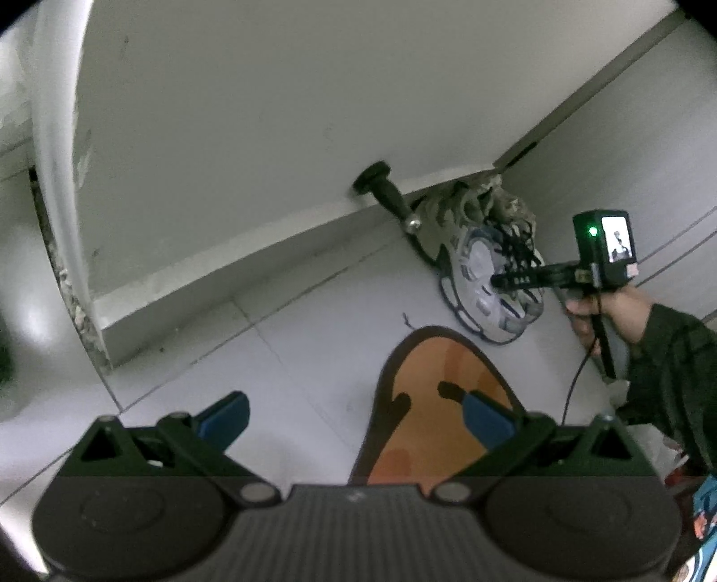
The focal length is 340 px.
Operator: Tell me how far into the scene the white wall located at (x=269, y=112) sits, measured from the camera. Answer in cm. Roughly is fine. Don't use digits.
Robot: fourteen centimetres
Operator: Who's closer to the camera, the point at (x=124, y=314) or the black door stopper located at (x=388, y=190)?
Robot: the point at (x=124, y=314)
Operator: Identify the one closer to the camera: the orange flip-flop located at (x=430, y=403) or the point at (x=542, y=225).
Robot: the orange flip-flop located at (x=430, y=403)
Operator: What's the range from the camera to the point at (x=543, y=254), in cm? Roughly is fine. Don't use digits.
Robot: eighty-four centimetres
